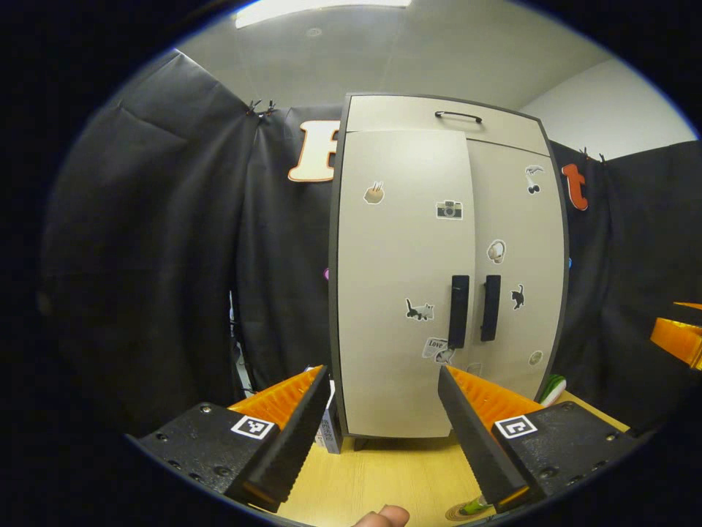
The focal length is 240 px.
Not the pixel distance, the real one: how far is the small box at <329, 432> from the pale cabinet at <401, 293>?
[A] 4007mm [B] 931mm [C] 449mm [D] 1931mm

C

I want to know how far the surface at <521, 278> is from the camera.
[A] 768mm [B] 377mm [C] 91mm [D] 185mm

B

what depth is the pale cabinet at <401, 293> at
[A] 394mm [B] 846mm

A

